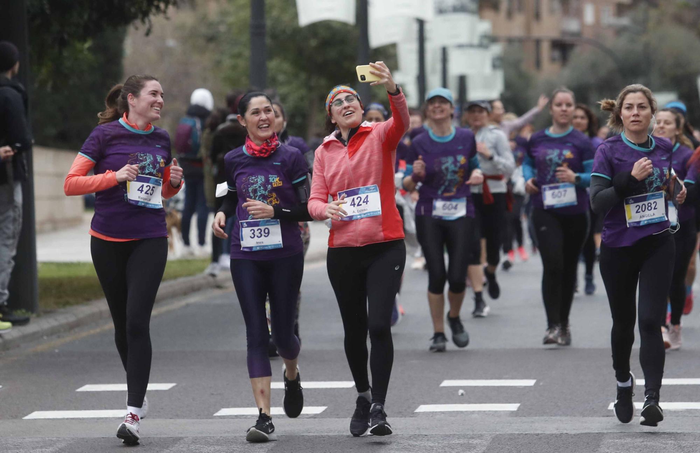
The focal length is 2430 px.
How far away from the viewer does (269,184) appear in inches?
513

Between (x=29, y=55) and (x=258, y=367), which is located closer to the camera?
(x=258, y=367)

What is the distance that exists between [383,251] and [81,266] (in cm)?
2119

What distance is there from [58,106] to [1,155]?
129 ft

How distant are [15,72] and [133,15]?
6448mm

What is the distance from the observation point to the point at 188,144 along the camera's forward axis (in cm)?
3143

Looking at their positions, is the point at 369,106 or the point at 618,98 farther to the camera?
the point at 369,106

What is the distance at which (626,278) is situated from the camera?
12.9 meters

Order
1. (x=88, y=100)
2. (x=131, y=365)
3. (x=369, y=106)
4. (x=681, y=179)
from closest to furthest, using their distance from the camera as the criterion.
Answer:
1. (x=131, y=365)
2. (x=681, y=179)
3. (x=369, y=106)
4. (x=88, y=100)

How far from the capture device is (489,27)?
6560 cm

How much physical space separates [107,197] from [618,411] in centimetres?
293

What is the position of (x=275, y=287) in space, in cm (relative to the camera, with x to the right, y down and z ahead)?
(-40, 32, 1295)

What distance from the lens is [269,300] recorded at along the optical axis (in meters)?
13.1

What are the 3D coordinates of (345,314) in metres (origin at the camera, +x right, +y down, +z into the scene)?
(-0.02, 0.47, 12.87)

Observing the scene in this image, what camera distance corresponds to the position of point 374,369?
1255cm

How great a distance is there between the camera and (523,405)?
14.5 m

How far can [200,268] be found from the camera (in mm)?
31397

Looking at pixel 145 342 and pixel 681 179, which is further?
pixel 681 179

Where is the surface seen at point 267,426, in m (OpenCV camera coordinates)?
(-0.42, 1.02, 12.42)

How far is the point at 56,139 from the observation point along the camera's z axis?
61145 mm

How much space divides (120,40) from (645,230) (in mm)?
48334

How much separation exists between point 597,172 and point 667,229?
481 mm

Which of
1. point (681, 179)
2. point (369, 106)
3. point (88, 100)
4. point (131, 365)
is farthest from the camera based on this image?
point (88, 100)
